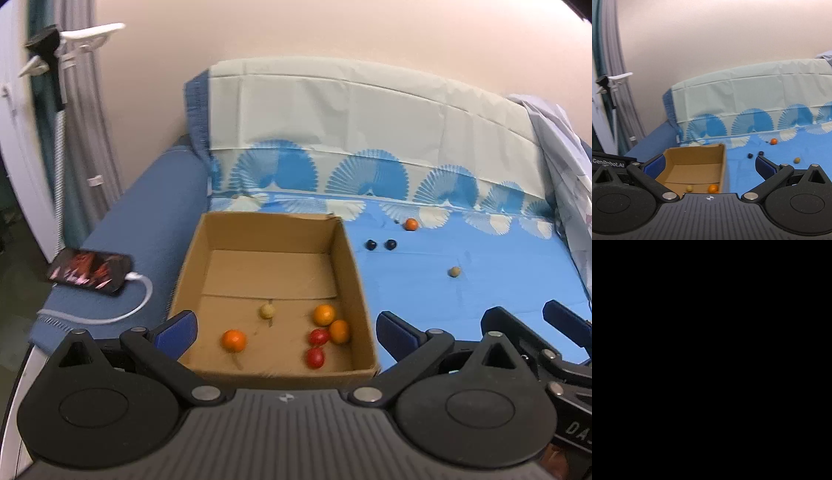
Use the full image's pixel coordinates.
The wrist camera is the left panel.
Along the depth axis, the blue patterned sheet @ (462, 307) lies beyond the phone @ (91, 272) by 19 centimetres.
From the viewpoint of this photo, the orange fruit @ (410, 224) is 72 centimetres away.
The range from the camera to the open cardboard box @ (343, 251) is 52 centimetres.
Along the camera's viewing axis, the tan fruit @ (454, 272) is 60 centimetres out.
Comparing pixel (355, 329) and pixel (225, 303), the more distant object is pixel (225, 303).
